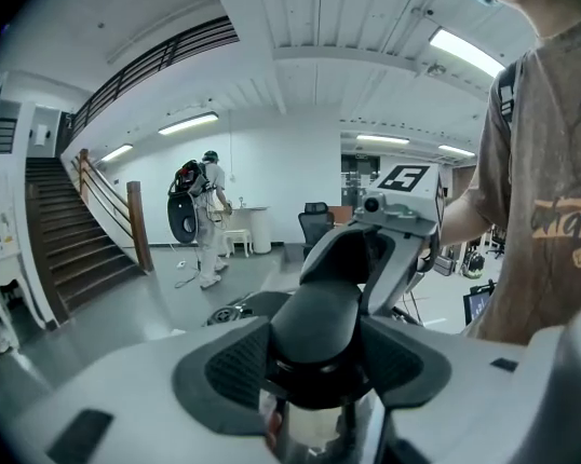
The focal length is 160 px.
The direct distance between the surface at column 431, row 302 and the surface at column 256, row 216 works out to 261 centimetres.
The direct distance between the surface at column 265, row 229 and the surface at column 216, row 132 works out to 210 centimetres.
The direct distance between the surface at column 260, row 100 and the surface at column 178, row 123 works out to 142 centimetres.
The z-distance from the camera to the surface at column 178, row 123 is 219 centimetres.
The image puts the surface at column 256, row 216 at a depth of 253 centimetres.
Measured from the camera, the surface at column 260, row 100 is 238 centimetres away.
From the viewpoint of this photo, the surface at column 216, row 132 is 273 centimetres away.
